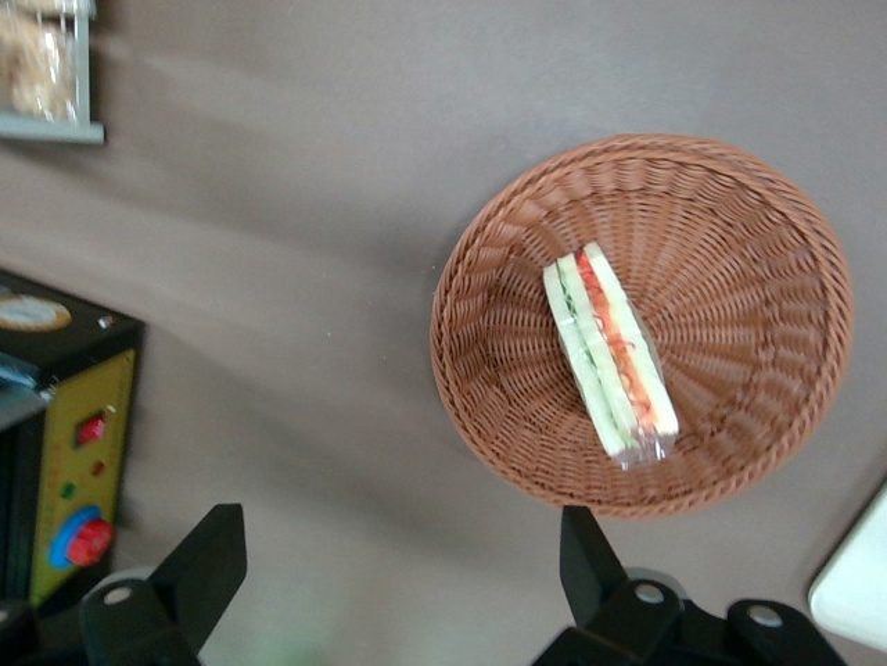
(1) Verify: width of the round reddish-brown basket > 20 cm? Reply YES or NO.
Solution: YES
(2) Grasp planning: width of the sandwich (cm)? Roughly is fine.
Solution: 5 cm
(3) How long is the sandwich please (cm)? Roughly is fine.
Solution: 16 cm
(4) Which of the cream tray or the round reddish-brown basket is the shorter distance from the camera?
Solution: the round reddish-brown basket
